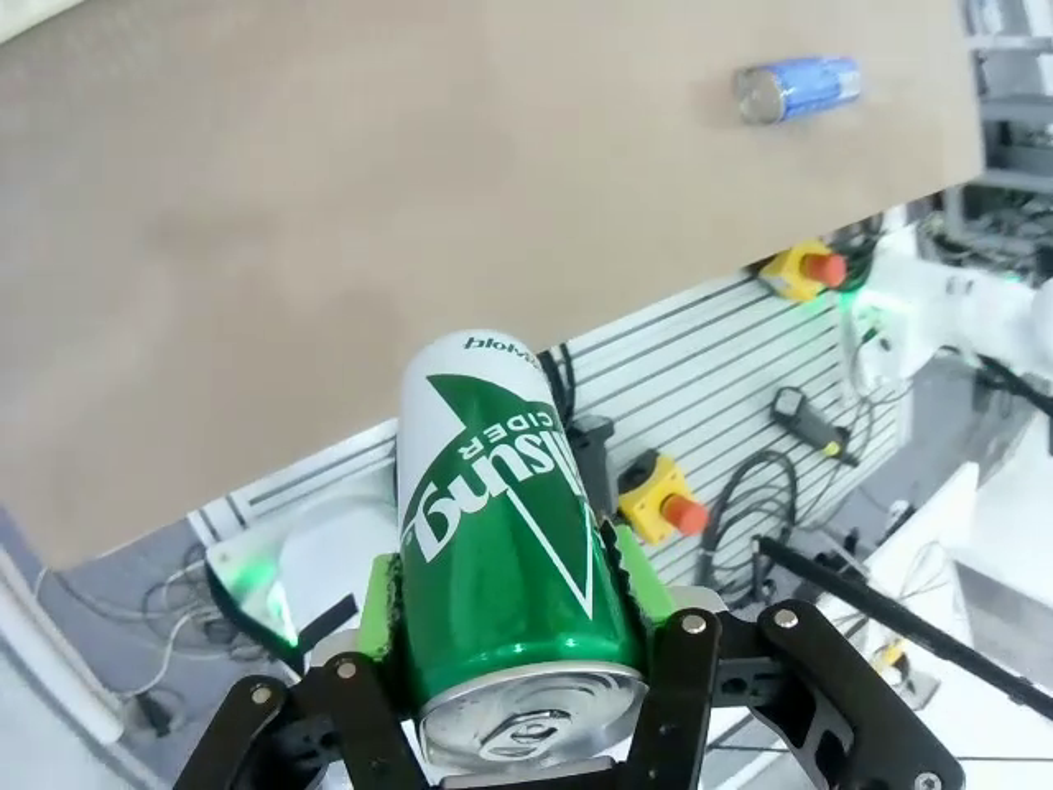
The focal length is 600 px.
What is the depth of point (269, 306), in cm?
33.7
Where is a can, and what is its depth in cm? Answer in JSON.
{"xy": [524, 649], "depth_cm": 10.5}
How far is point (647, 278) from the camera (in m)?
0.452
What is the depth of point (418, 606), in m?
0.122
